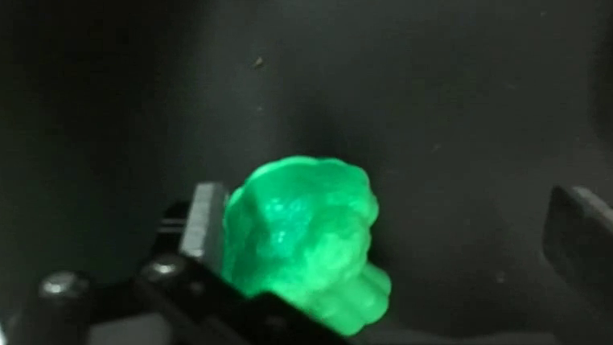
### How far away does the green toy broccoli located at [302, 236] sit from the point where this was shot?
It's roughly 16 cm from the lens.

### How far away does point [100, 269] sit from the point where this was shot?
It's roughly 17 cm from the lens.

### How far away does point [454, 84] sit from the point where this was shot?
It's roughly 19 cm from the lens.

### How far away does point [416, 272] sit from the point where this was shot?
It's roughly 21 cm from the lens.

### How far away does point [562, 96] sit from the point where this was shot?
It's roughly 19 cm from the lens.

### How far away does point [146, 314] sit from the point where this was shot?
It's roughly 11 cm from the lens.

